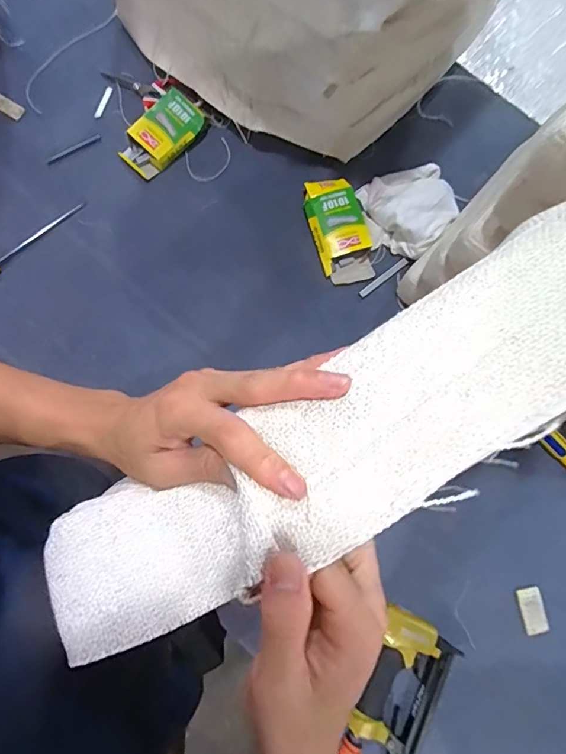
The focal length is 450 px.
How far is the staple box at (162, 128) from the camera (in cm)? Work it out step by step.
Endpoints: (128, 166), (193, 103)
True size ≈ 14.9 cm
Size in the image = √((193 - 128)² + (166 - 103)²) = 91 px
Distance from the camera = focal length · true size / size in the image = 450 · 14.9 / 91 = 73.7 cm
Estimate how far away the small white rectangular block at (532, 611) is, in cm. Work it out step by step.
Endpoints: (526, 587), (539, 635)
True size ≈ 7.3 cm
Size in the image = √((539 - 526)² + (635 - 587)²) = 50 px
Distance from the camera = focal length · true size / size in the image = 450 · 7.3 / 50 = 65.7 cm
